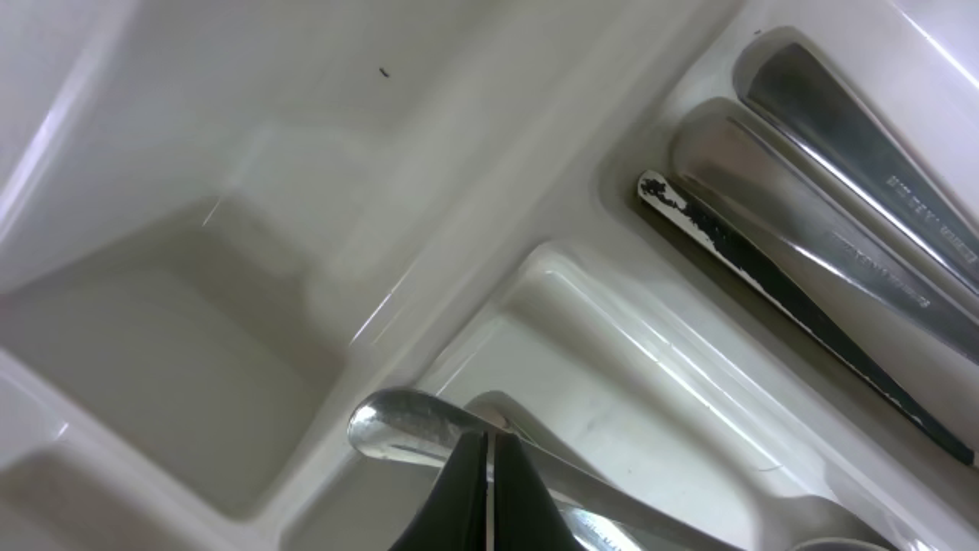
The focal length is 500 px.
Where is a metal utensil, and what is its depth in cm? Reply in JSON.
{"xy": [787, 84], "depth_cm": 12.6}
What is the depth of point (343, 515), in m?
0.148
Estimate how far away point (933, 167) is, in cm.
12.8
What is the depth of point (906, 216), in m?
0.127
